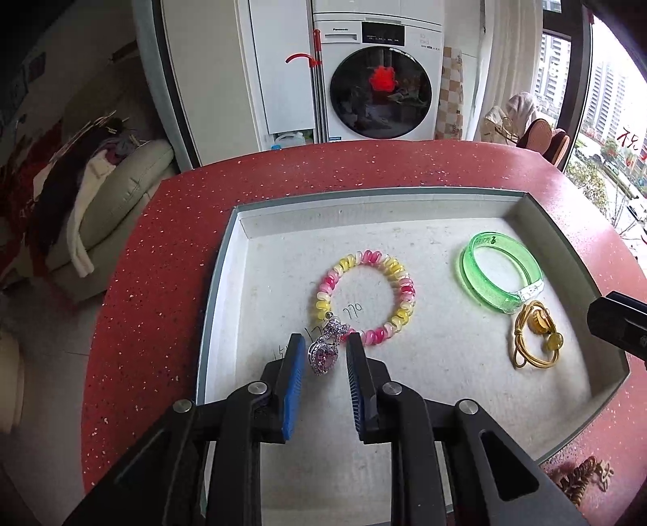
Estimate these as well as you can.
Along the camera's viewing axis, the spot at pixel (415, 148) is 0.324 m out.
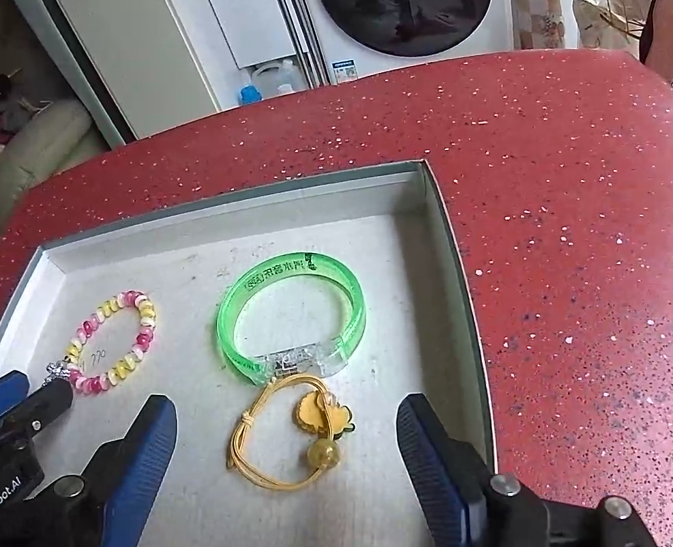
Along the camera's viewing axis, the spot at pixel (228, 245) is 0.265 m out.
